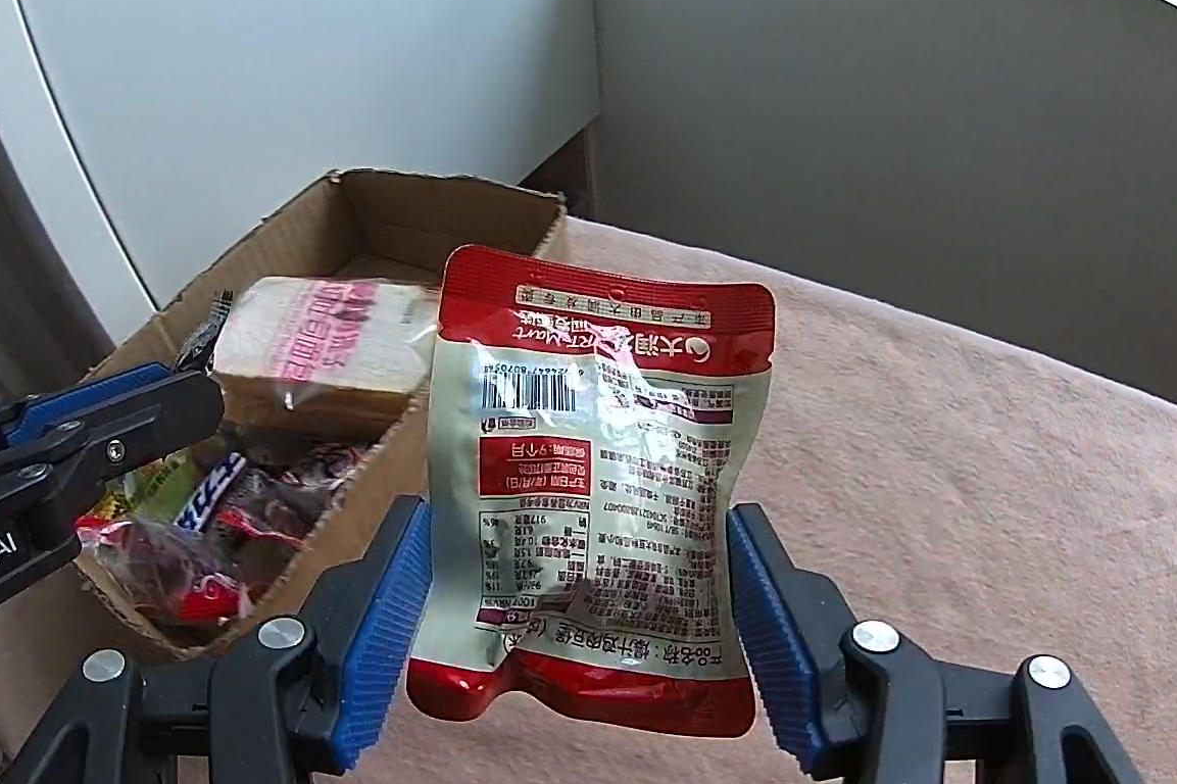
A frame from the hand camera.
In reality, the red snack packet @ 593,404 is 53 millimeters wide.
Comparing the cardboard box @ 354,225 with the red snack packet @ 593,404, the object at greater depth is the cardboard box.
